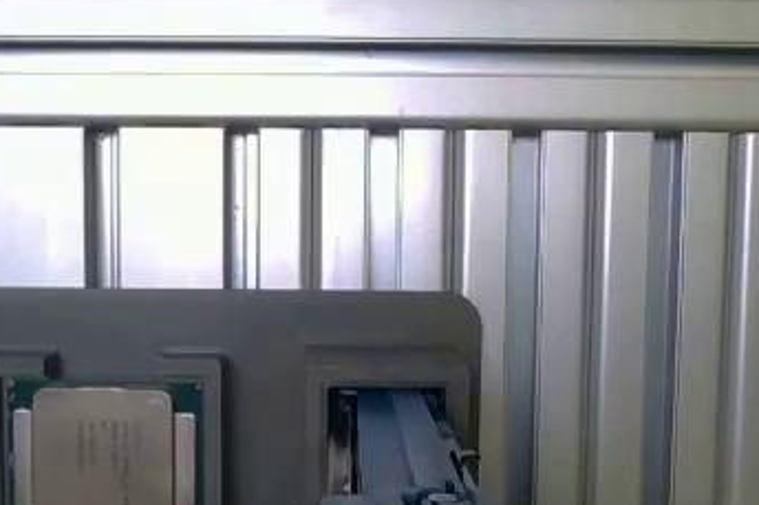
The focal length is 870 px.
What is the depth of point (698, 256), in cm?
24.5
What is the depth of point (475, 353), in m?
0.242
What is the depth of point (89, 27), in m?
0.239
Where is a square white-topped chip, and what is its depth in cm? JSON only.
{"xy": [104, 442], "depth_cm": 22.6}
